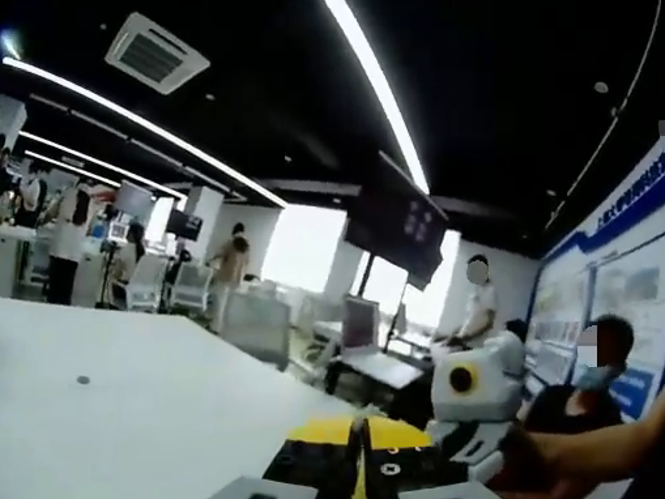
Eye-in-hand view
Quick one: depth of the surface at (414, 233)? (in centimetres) 112.1 cm
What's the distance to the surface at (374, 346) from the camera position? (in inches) 45.3 in
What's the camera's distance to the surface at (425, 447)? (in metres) 0.066 m
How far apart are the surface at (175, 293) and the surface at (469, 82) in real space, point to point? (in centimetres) 360.0 cm
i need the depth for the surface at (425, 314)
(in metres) 4.303 m
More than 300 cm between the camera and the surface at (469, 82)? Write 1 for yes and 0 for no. 0
